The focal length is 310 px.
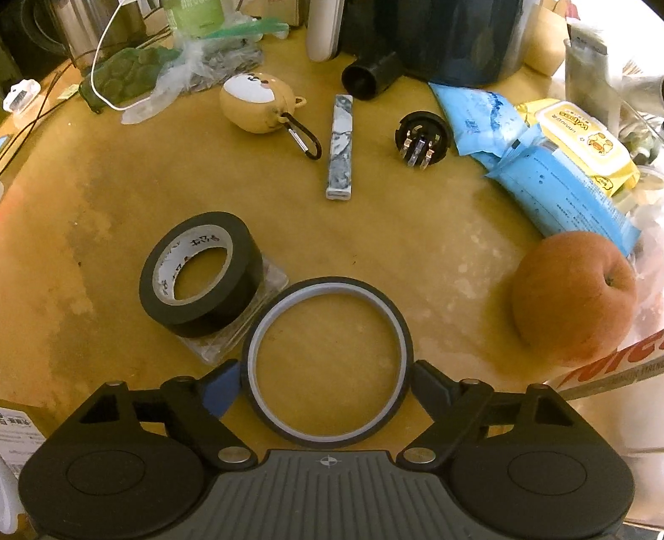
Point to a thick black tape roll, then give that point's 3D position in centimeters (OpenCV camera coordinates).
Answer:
[200,275], at (-8.1, 0.2, 18.3)

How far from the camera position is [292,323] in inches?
6.70

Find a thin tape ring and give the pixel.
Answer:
[328,361]

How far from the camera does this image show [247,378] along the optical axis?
0.15 metres

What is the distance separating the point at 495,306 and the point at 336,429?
117mm

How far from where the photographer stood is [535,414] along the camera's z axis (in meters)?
0.07

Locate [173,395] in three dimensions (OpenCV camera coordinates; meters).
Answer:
(-0.046, 0.036, 0.078)

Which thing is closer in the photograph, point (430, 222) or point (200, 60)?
point (430, 222)

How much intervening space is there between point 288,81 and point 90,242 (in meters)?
0.24

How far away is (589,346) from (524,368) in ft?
0.17

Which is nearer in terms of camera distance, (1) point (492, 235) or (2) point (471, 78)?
(1) point (492, 235)

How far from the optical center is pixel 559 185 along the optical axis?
0.17 metres

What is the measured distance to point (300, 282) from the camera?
17.2 centimetres

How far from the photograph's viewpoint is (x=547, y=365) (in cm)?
15.5

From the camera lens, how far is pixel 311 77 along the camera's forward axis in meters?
0.28

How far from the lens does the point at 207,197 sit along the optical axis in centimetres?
21.0

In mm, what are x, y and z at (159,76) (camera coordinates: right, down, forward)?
(-199, -230, 278)

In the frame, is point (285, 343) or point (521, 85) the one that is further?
point (521, 85)

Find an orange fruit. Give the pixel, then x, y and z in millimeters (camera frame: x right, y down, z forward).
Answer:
(574,298), at (117, 12, 120)

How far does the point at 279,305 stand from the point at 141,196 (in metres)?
0.15
